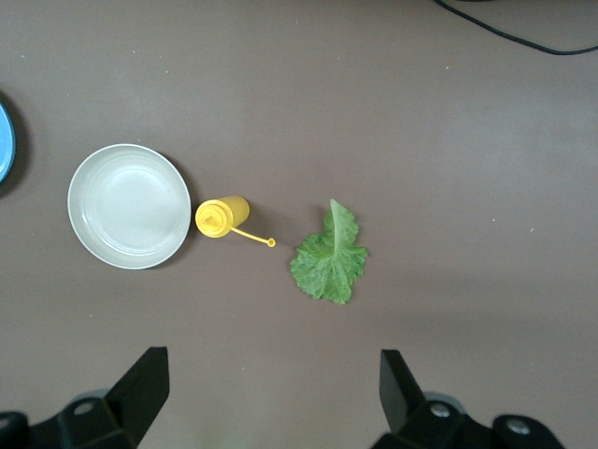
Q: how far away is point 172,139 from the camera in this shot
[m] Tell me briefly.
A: The estimated depth of point 172,139 from the camera is 0.574 m.
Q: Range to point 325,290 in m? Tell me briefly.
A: The range from the camera to point 325,290 is 0.594 m.
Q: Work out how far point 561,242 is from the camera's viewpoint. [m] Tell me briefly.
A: From where the picture was taken, point 561,242 is about 0.582 m away.
